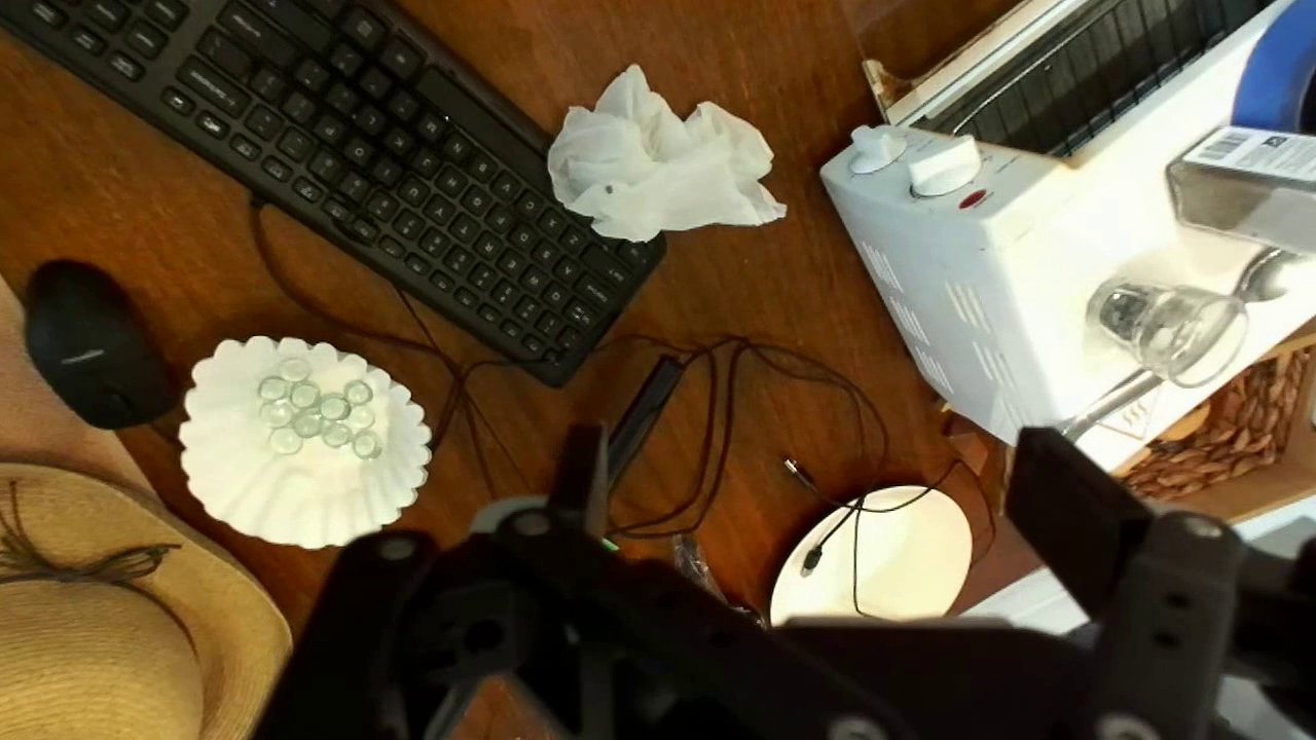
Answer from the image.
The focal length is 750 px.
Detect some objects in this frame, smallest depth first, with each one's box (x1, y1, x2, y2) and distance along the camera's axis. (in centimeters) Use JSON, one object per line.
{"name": "clear drinking glass", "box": [1088, 278, 1247, 387], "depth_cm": 39.0}
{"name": "black computer mouse", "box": [25, 261, 179, 429], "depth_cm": 43.7}
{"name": "black keyboard", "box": [0, 0, 665, 386], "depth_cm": 44.6}
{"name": "straw hat", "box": [0, 464, 291, 740], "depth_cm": 47.0}
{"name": "clear glass bead", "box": [279, 357, 312, 382], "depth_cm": 47.9}
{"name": "crumpled white tissue", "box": [547, 65, 787, 242], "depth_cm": 48.8}
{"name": "clear glass bead", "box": [258, 376, 291, 401], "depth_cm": 49.6}
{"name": "clear glass bead", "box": [289, 380, 320, 409], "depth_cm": 51.0}
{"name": "clear glass bead", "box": [259, 400, 296, 428], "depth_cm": 51.1}
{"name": "clear glass bead", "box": [291, 409, 325, 439], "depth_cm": 51.9}
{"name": "clear glass bead", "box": [269, 427, 303, 455], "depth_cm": 52.0}
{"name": "clear glass bead", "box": [319, 394, 352, 421], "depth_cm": 52.1}
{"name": "white scalloped bowl", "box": [179, 336, 432, 549], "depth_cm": 53.0}
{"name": "clear glass bead", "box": [352, 431, 382, 460], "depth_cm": 54.0}
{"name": "white plate", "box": [770, 486, 973, 626], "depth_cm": 75.8}
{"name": "brown wicker basket", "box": [1123, 348, 1312, 501], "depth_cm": 78.5}

